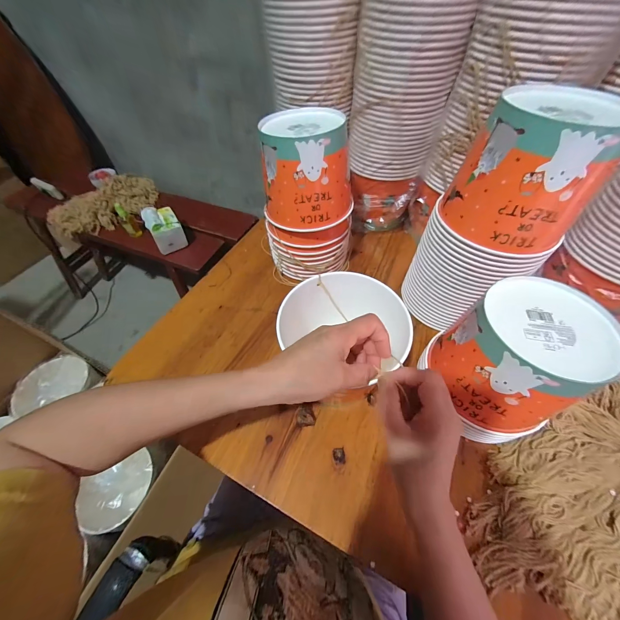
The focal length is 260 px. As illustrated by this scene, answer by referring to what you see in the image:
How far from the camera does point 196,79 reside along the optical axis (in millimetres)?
883

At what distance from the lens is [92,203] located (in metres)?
0.921

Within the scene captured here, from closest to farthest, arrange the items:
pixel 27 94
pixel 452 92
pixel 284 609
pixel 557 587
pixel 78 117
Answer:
pixel 284 609, pixel 557 587, pixel 452 92, pixel 27 94, pixel 78 117

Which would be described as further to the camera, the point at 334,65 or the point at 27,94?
the point at 27,94

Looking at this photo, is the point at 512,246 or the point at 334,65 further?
the point at 334,65

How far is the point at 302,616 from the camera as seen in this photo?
231 millimetres

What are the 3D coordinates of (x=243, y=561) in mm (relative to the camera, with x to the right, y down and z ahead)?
(-62, 235, 244)

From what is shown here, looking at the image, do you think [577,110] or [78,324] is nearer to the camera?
[577,110]

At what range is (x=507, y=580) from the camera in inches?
10.91

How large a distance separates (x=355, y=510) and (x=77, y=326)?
1479 millimetres

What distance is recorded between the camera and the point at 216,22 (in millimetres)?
761

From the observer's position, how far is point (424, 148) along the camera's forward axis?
482 mm

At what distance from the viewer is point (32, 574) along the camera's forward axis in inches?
6.59

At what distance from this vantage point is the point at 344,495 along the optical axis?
12.93 inches

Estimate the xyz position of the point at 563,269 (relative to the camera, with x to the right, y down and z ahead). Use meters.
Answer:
(0.397, -0.064, 0.410)

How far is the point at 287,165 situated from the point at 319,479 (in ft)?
1.418

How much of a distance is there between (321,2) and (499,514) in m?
0.727

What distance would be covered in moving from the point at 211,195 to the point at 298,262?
2.897 feet

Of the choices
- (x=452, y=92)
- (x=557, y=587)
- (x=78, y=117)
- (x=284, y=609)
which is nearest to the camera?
(x=284, y=609)

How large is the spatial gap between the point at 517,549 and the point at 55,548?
1.410 ft

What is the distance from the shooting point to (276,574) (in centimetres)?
24.9

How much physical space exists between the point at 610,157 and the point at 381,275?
1.117ft

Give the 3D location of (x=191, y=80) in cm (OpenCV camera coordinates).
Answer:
(-40.4, -78.0, 88.9)
